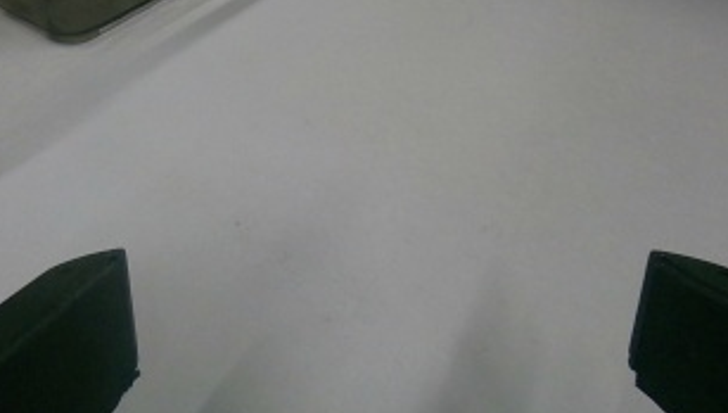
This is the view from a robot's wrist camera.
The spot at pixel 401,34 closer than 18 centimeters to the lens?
No

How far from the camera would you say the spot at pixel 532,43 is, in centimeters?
25 centimeters

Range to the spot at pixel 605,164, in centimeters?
20 centimeters

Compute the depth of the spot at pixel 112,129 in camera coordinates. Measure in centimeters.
17 centimeters

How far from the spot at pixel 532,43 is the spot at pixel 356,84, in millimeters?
98 millimeters

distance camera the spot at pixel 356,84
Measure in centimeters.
21 centimeters

